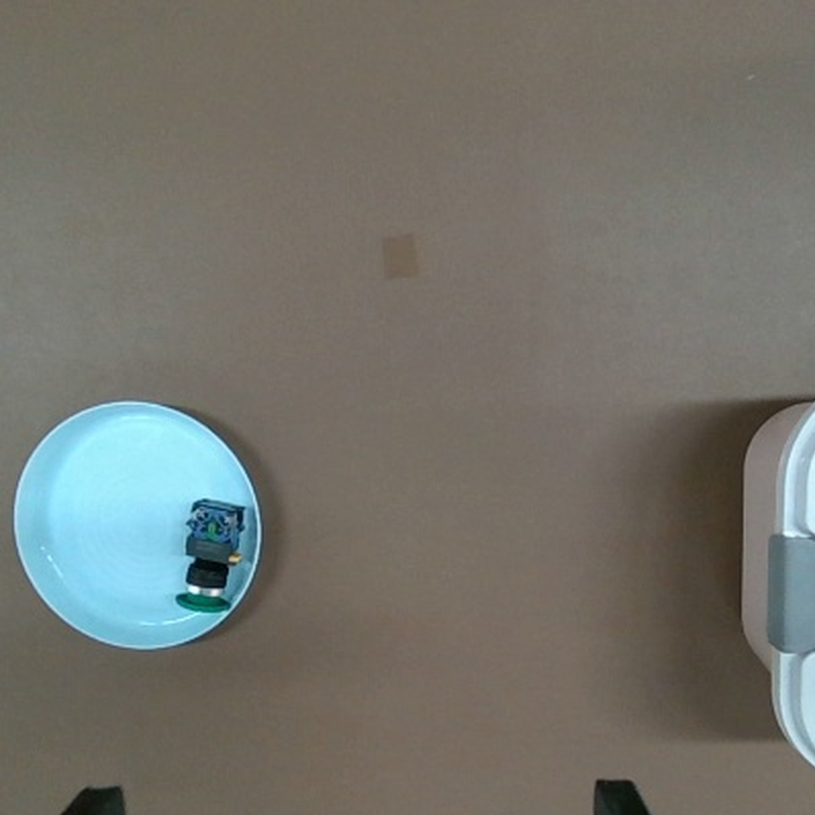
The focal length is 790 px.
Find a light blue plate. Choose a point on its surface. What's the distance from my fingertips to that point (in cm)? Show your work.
Where the fingertips would meet: at (365, 798), depth: about 16.4 cm
Light blue plate: at (111, 485), depth: about 59.6 cm
Ahead = object depth - fingertip depth = 59.6 - 16.4 = 43.2 cm
Right of the fingertips: about -21.9 cm
Down from the fingertips: about -7.3 cm
Straight-line distance = sqrt(ahead^2 + right^2 + down^2) = sqrt(43.2^2 + (-21.9)^2 + (-7.3)^2) = 49.0 cm
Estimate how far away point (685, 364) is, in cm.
56.6
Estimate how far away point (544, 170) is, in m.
0.553
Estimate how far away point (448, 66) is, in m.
0.547
